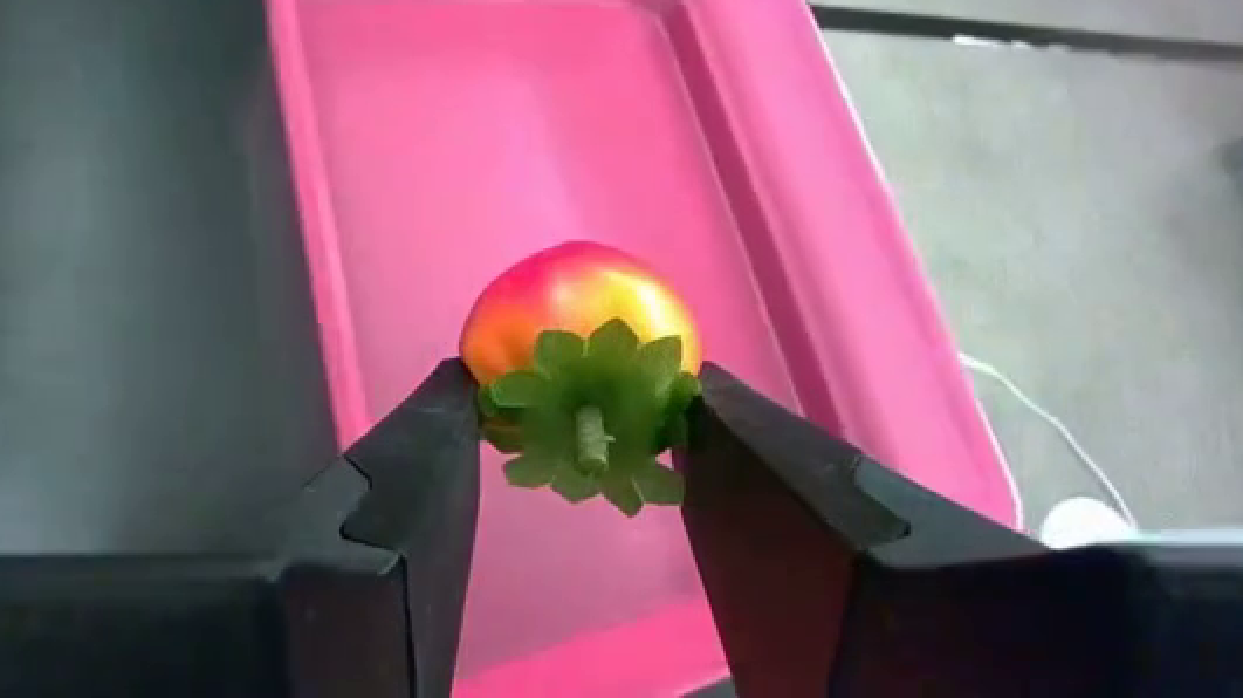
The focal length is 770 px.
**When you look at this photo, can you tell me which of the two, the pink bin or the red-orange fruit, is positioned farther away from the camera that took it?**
pink bin

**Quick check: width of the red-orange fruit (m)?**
0.031

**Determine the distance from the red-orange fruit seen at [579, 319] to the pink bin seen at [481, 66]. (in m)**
0.219

